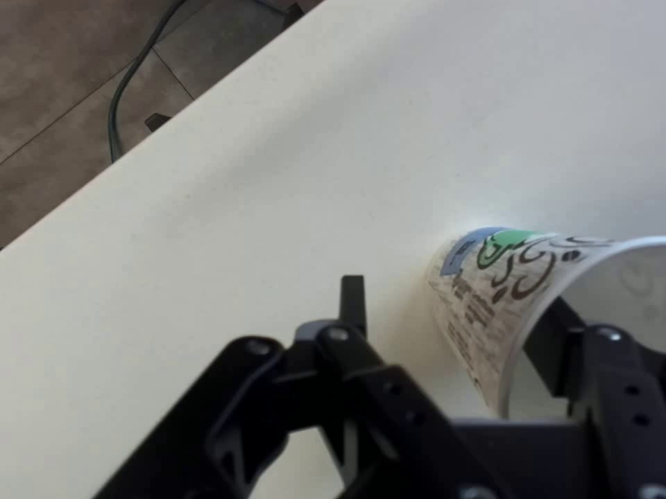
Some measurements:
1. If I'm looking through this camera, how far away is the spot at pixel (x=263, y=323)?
About 24 centimetres
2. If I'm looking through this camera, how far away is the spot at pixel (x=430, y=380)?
About 26 centimetres
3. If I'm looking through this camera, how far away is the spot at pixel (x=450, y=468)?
About 7 centimetres
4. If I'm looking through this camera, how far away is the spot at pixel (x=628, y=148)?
About 25 centimetres
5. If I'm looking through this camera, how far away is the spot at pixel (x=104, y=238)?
About 23 centimetres
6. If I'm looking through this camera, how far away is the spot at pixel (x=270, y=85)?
About 22 centimetres
